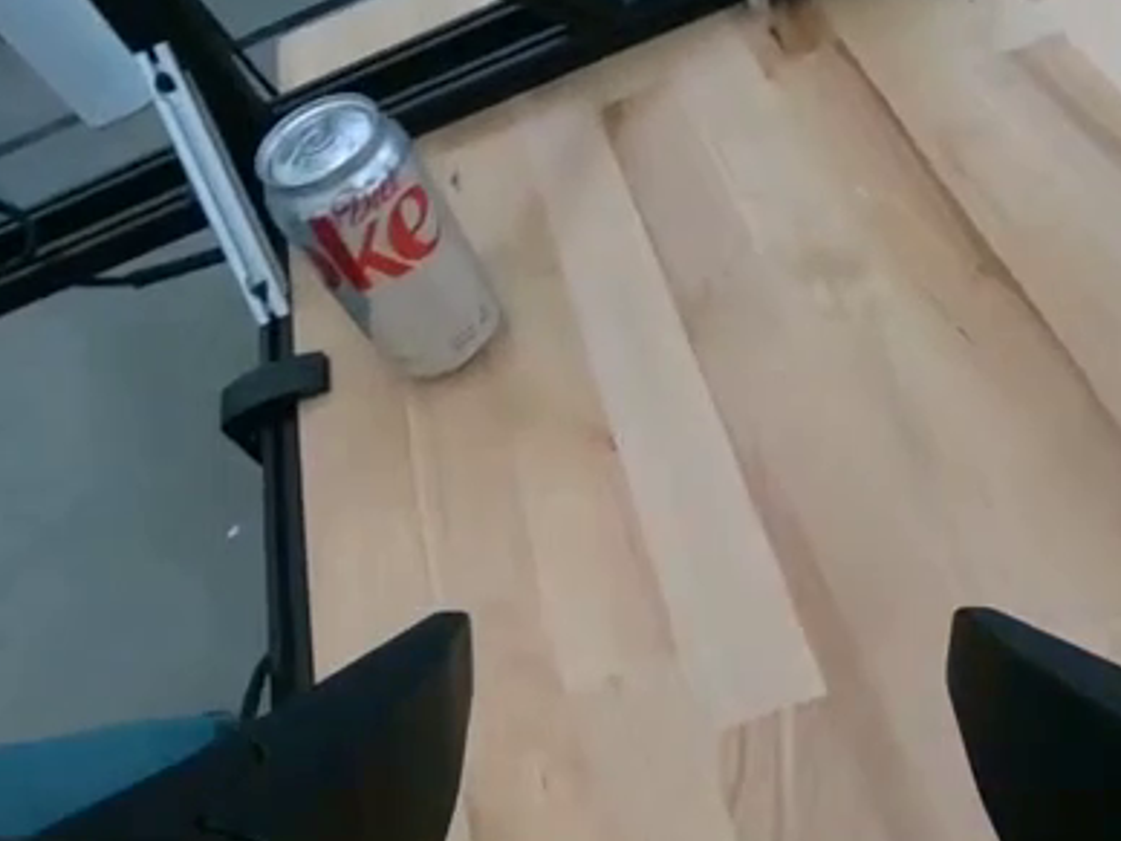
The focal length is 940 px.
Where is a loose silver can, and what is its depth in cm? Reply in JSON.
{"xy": [379, 226], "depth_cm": 38.0}
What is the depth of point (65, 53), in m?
2.287
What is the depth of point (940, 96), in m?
0.467
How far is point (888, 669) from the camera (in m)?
0.326
